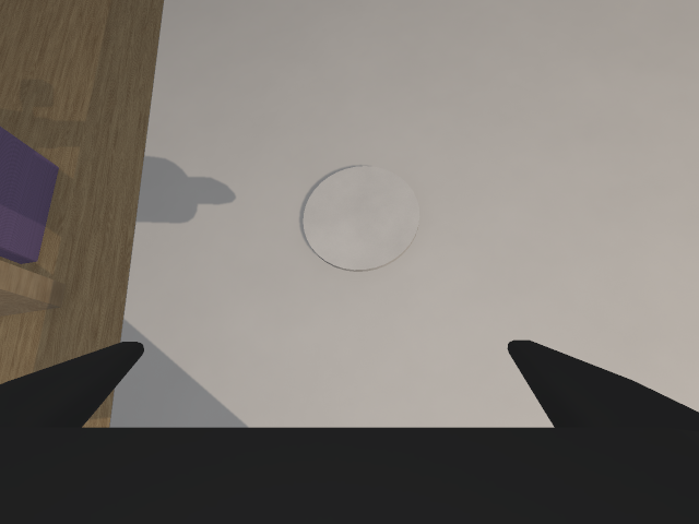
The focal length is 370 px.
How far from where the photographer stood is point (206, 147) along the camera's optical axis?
1.147 feet

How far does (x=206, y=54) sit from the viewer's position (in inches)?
15.66

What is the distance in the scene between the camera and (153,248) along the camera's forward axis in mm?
317

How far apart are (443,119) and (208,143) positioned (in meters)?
0.218

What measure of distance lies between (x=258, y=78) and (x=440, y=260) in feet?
0.858

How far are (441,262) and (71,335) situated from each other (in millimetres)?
1368

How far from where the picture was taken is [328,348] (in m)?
0.266

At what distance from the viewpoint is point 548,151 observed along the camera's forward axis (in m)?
0.300

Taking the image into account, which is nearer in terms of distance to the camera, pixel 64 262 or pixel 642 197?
pixel 642 197

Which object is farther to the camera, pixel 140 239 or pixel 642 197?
pixel 140 239

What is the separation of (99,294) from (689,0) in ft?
4.946

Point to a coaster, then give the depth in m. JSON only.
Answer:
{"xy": [362, 218], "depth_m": 0.296}

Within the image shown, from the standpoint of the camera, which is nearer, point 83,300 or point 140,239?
point 140,239

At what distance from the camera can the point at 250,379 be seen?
0.265 m

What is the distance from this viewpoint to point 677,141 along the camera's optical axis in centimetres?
28.8

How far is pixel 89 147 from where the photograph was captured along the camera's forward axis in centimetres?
151.0

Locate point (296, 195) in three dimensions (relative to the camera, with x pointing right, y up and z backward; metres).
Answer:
(-0.045, 0.056, -0.317)

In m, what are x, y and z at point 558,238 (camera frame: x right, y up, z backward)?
(0.153, 0.017, -0.273)
